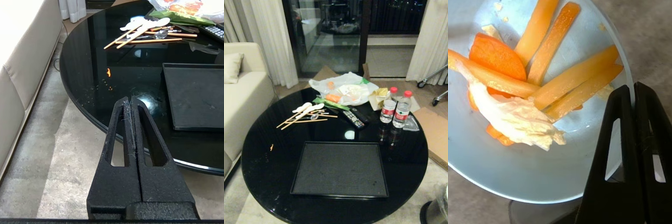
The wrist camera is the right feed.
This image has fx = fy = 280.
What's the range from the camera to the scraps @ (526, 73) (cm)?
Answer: Somewhere near 15.1 cm.
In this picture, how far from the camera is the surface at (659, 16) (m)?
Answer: The depth is 0.650 m.
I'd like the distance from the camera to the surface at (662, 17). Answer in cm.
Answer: That's 64.8 cm.
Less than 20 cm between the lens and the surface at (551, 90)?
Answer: Yes.
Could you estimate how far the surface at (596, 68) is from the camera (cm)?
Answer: Around 13.4 cm.
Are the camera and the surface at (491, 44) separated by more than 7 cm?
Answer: Yes.
